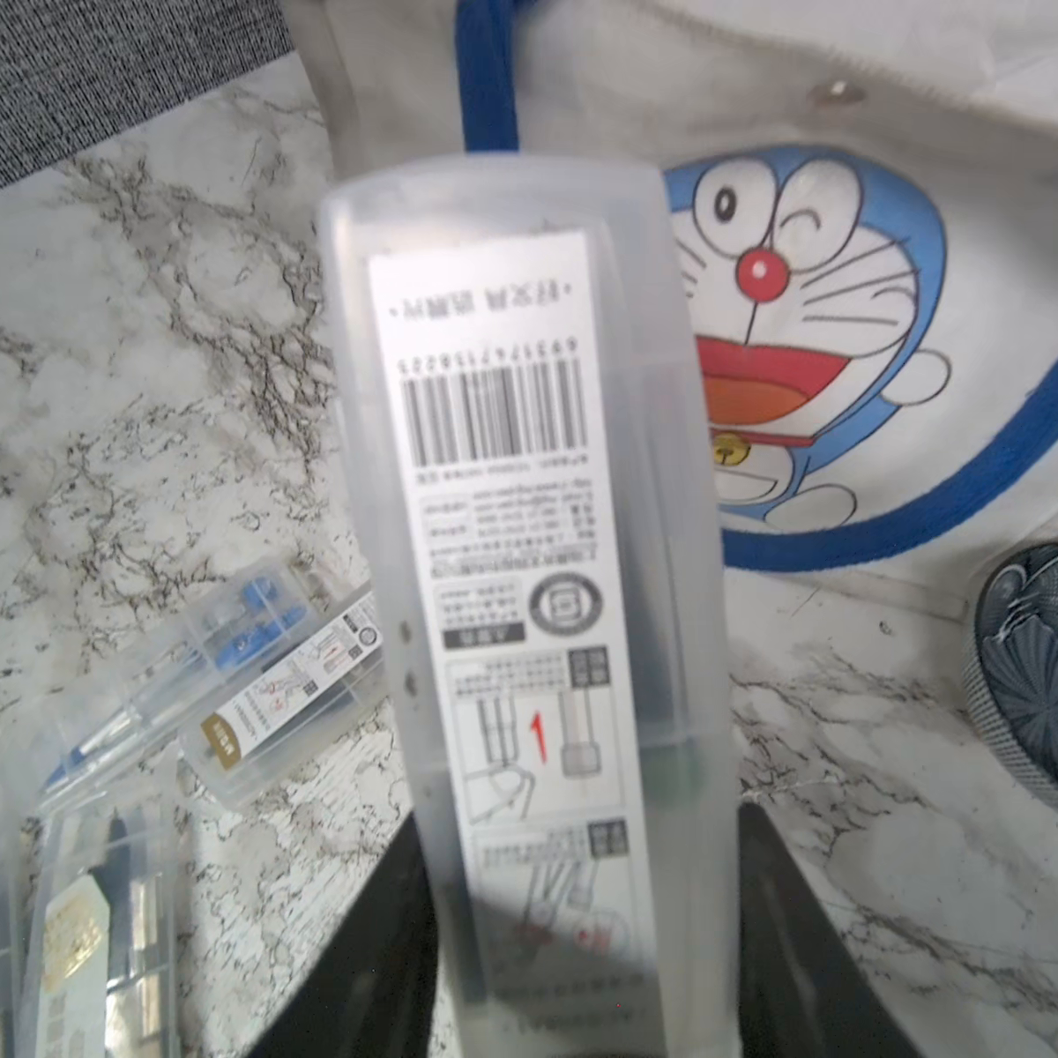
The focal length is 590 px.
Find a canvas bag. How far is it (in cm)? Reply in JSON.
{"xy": [980, 324], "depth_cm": 18.6}
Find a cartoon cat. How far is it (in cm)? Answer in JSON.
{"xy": [809, 240], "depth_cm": 17.2}
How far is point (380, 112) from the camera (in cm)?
17.8
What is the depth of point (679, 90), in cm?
13.3
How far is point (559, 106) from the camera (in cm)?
14.1
